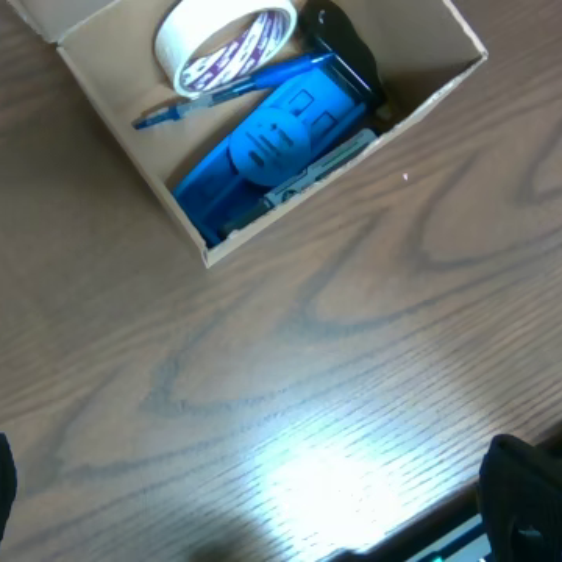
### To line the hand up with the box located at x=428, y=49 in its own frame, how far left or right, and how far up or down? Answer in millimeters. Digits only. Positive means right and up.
(+112, +65)

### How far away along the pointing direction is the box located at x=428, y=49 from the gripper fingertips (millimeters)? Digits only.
266

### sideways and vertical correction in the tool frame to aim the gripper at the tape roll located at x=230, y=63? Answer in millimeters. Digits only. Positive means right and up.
(-8, +55)

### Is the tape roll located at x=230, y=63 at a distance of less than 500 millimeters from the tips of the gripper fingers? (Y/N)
Y

